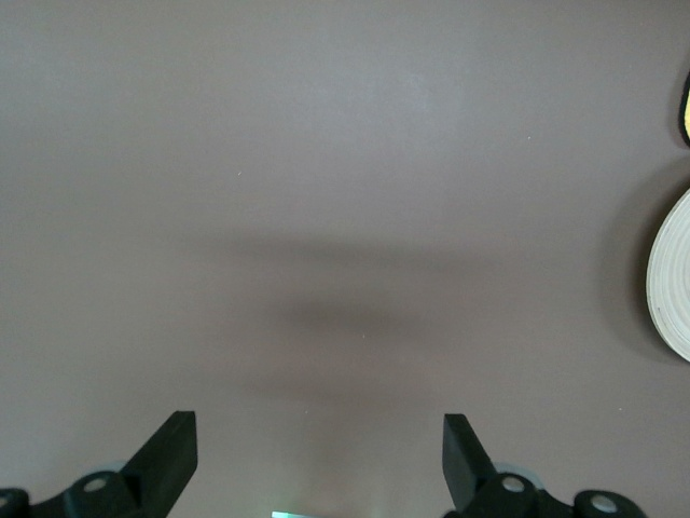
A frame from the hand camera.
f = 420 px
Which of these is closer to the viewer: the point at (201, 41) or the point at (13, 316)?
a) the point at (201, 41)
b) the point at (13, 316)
a) the point at (201, 41)
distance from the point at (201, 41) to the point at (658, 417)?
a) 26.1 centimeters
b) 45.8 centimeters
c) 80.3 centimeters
c) 80.3 centimeters
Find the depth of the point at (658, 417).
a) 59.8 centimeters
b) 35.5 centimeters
a) 59.8 centimeters
